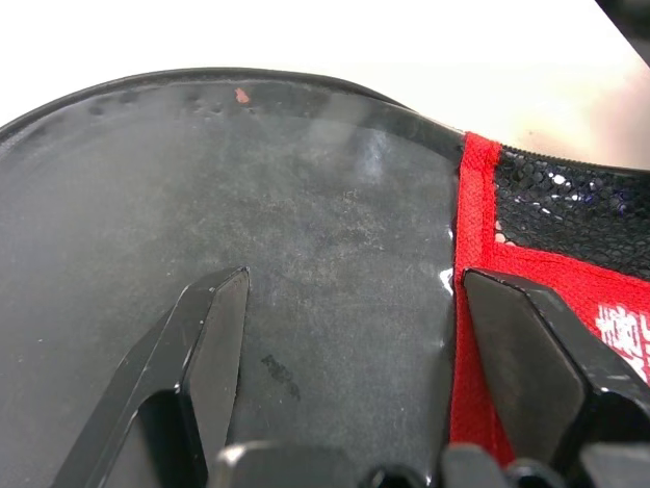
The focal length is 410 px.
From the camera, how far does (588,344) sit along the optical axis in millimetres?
67

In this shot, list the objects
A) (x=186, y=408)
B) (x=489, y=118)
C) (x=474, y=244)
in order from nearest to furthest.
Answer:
1. (x=186, y=408)
2. (x=474, y=244)
3. (x=489, y=118)

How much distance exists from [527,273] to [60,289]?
0.411ft

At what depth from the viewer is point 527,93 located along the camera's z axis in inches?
7.21

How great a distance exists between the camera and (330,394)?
0.10m

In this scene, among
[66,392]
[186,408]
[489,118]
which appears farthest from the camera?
[489,118]

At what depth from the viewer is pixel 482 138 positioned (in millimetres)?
147

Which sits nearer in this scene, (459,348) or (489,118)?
(459,348)

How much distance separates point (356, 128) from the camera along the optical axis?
0.15m

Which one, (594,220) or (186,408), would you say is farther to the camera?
(594,220)

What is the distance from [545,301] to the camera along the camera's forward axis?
0.08 meters

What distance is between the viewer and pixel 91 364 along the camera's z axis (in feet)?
0.31

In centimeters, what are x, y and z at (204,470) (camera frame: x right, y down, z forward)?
(-2.1, 3.9, 6.9)

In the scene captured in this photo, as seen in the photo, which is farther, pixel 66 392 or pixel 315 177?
pixel 315 177

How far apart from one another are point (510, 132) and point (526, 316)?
0.10 meters

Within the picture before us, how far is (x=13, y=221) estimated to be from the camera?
4.56 inches

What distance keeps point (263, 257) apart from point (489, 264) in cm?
6.4

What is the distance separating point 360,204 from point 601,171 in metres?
0.08

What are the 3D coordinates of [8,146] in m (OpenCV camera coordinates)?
(-0.099, -0.031, 0.127)

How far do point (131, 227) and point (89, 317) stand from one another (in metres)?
0.03

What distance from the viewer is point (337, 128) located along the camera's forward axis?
147 millimetres

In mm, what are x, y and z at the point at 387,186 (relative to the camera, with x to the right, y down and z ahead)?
(20, -18, 135)

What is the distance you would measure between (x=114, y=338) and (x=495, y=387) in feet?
0.29
